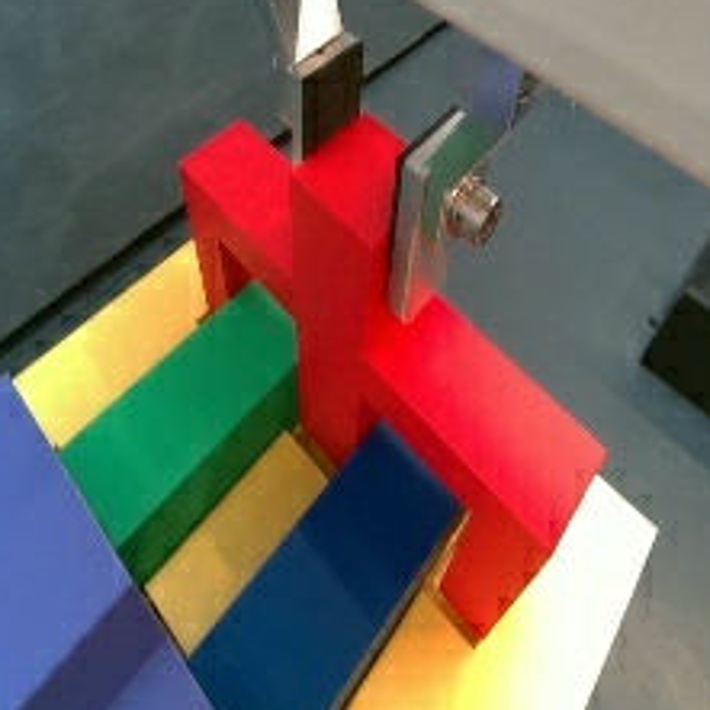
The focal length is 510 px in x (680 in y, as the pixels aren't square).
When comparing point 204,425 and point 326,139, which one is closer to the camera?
point 326,139

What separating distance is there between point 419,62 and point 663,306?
26.5cm

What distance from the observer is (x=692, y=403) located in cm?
30.3

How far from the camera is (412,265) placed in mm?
123

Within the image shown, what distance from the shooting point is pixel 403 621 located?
0.182m

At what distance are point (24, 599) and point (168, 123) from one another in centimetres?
28.5

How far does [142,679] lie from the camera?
126 millimetres

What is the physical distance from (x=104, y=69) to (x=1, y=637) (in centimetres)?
28.8

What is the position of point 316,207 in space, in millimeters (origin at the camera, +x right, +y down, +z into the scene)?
(-10, -29, 130)

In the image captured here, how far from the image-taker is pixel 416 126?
418 millimetres

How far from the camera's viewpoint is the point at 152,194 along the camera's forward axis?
0.328m

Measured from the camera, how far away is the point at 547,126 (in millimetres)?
433

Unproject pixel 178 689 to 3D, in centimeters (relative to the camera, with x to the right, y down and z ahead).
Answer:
(-4.5, 6.4, 12.6)

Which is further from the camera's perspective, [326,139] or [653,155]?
[653,155]

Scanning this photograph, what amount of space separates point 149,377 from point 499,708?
15.2 centimetres

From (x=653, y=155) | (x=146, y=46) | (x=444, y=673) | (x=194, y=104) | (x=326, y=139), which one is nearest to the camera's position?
(x=326, y=139)

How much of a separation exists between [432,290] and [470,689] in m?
0.106

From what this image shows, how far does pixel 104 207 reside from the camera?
310mm

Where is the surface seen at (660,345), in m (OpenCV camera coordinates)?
(0.180, -0.004, 0.302)

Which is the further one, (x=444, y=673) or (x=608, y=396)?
(x=608, y=396)

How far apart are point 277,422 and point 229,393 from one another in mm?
26

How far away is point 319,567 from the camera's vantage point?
161mm

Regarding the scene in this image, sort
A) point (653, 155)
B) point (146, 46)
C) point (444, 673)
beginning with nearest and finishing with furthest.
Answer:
1. point (444, 673)
2. point (146, 46)
3. point (653, 155)
